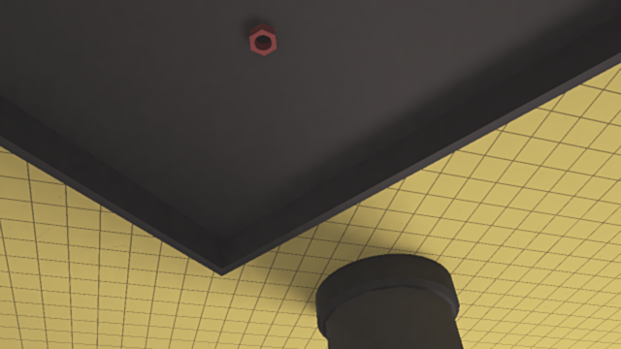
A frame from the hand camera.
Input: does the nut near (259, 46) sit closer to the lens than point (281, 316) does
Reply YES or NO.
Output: YES
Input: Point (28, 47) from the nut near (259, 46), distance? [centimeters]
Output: roughly 8.6 centimeters
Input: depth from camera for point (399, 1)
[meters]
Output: roughly 0.193 meters
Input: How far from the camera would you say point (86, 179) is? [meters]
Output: roughly 0.226 meters
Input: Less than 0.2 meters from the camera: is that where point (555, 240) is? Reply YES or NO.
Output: NO
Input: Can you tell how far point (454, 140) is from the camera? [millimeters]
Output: roughly 220 millimeters
